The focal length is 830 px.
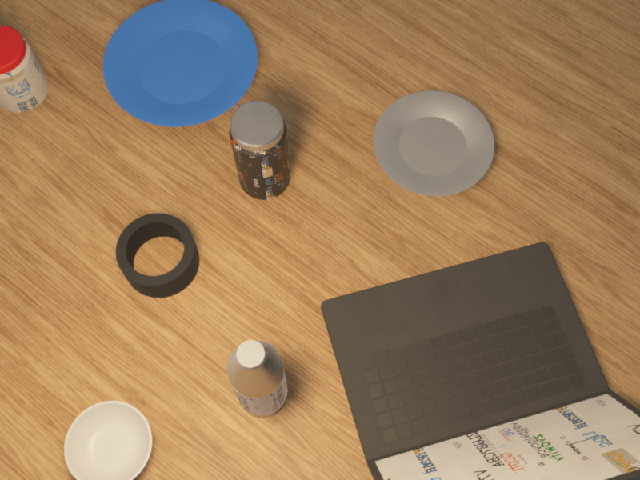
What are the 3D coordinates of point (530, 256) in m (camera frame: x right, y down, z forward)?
(0.281, 0.022, 1.109)

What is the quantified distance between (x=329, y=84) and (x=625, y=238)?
1.559 ft

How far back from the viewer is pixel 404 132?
119.5 centimetres

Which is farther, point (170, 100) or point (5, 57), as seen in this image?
point (170, 100)

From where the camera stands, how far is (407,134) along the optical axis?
1194mm

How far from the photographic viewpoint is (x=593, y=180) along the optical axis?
1.166 metres

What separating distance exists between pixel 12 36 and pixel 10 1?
19.6cm

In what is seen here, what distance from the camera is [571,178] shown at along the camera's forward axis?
1168 millimetres

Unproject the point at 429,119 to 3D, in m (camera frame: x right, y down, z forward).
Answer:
(0.159, -0.175, 1.203)

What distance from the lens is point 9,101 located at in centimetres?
118.4

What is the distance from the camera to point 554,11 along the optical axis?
50.47 inches

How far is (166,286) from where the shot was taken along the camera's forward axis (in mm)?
1069

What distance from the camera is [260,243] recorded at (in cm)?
113.3

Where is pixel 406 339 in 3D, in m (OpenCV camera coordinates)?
(0.111, 0.128, 1.065)

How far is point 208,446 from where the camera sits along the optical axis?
1026 mm

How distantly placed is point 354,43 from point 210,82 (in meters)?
0.226

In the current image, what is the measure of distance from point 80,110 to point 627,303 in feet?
2.680

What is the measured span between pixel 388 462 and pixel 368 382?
0.104 meters

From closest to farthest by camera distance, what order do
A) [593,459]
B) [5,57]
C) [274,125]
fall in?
[593,459] → [274,125] → [5,57]

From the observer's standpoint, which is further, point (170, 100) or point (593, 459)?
point (170, 100)

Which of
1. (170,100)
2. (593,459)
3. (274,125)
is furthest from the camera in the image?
(170,100)

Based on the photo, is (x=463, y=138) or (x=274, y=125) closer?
(x=274, y=125)

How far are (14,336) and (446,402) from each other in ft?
1.851
